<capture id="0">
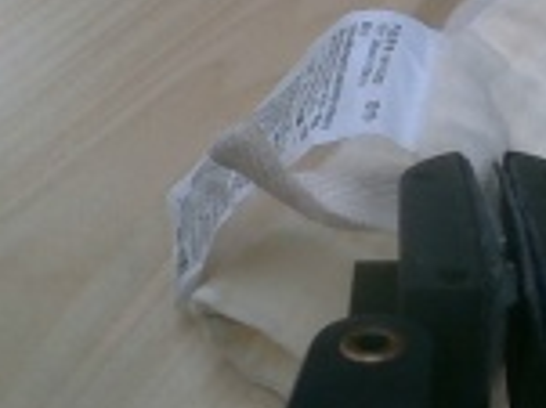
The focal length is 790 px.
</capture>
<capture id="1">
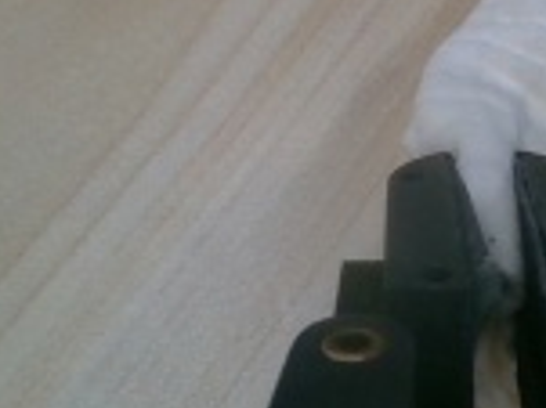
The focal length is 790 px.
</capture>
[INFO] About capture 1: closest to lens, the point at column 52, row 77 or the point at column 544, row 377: the point at column 544, row 377
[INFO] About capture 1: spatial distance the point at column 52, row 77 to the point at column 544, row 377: 9.6 centimeters
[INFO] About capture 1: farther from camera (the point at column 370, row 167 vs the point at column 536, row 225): the point at column 370, row 167
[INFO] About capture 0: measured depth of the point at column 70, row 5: 25.2 centimeters
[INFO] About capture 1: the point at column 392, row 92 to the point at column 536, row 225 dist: 6.2 centimeters
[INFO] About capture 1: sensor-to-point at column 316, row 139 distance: 13.5 centimeters
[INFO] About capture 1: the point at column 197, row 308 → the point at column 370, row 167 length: 3.7 centimeters
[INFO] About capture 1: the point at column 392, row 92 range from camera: 14.0 centimeters
